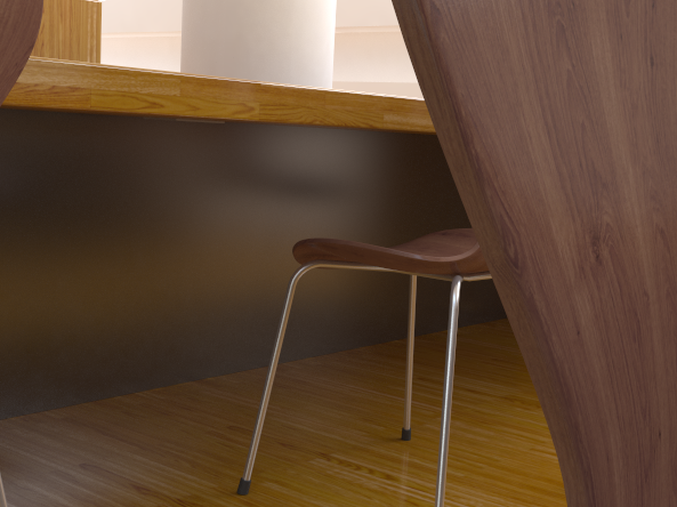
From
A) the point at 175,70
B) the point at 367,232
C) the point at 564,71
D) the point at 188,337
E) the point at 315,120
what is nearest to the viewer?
the point at 564,71

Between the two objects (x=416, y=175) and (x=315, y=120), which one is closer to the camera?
(x=315, y=120)

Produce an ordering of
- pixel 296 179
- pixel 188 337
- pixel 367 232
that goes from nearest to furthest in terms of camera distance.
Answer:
pixel 188 337, pixel 296 179, pixel 367 232

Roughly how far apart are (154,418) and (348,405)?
392mm

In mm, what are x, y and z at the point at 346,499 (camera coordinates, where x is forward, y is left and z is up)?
(1529, -12, -373)

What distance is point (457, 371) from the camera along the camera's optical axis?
2.40 metres

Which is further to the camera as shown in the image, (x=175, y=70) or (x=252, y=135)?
(x=175, y=70)

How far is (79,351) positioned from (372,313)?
89 cm

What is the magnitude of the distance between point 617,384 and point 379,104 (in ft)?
3.69

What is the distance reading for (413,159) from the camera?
8.86ft

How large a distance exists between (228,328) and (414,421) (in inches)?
20.5

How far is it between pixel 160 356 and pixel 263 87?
1005 millimetres

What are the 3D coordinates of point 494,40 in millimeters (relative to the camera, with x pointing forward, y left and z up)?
(279, -43, 59)

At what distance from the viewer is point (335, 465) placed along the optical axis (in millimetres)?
1685

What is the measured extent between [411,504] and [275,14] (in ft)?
5.14

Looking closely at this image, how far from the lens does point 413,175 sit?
2.71 meters

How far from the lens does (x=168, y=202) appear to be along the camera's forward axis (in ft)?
6.87

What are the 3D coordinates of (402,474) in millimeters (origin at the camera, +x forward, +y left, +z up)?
(1652, -105, -363)

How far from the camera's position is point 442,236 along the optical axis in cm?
170

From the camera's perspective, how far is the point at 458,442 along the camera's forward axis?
184cm

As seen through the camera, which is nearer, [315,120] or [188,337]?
[315,120]

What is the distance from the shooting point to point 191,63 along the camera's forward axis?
109 inches

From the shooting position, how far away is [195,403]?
202 centimetres
